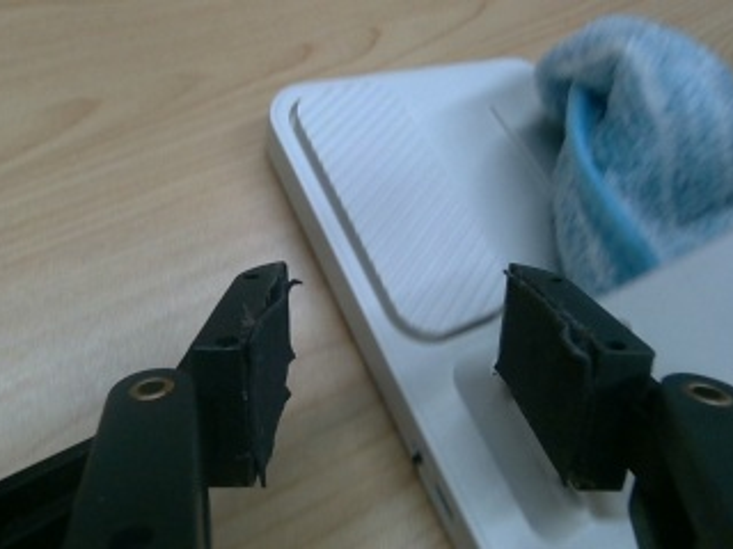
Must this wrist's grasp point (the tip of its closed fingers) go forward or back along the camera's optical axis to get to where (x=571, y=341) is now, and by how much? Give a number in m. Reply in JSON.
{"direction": "back", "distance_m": 0.035}

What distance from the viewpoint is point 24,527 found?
2.30 inches

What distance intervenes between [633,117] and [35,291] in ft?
0.584

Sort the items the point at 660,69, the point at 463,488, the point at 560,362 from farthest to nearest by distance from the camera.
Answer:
the point at 660,69 → the point at 463,488 → the point at 560,362

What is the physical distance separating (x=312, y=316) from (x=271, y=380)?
61 mm

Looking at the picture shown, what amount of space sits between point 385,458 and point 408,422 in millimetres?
12

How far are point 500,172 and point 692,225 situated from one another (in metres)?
0.060

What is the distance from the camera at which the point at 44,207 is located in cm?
14.1

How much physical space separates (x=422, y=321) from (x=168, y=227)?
81mm

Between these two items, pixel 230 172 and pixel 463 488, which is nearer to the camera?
pixel 463 488

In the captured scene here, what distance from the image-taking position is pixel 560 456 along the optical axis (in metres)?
0.081

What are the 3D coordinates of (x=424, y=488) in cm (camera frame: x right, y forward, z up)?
(1.5, 13.2, -5.7)

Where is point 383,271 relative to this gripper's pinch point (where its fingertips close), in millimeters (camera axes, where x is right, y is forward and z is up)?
(-1, 25, 9)

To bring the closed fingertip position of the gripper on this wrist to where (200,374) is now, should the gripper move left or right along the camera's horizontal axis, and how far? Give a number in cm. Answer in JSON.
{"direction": "left", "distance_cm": 3.0}

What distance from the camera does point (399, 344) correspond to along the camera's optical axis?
134 mm

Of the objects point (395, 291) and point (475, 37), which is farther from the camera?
point (475, 37)

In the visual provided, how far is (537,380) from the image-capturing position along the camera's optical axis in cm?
8.8

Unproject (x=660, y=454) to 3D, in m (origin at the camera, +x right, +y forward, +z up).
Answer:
(0.039, 0.066, -0.024)

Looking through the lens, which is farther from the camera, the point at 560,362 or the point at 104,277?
the point at 104,277

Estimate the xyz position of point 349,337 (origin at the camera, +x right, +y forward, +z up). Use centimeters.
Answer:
(-0.5, 14.6, -1.8)

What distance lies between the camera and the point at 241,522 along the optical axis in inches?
4.64

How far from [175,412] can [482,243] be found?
0.371 ft

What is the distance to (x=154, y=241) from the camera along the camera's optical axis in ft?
0.475

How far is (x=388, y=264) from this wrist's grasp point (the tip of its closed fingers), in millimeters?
28

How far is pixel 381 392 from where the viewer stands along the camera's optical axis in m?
0.141

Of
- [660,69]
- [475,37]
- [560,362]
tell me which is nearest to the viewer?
[560,362]

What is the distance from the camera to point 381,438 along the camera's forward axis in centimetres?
13.5
